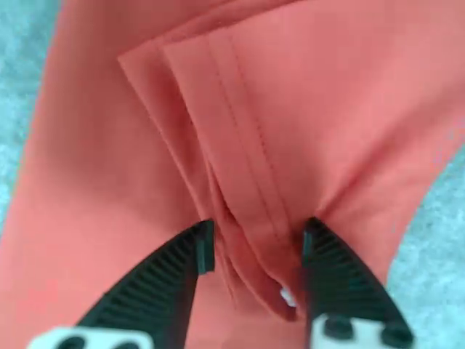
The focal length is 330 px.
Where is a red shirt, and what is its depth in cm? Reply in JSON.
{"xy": [327, 109], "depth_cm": 10.1}
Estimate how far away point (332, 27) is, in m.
0.093
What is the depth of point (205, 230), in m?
0.115
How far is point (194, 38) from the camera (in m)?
0.094
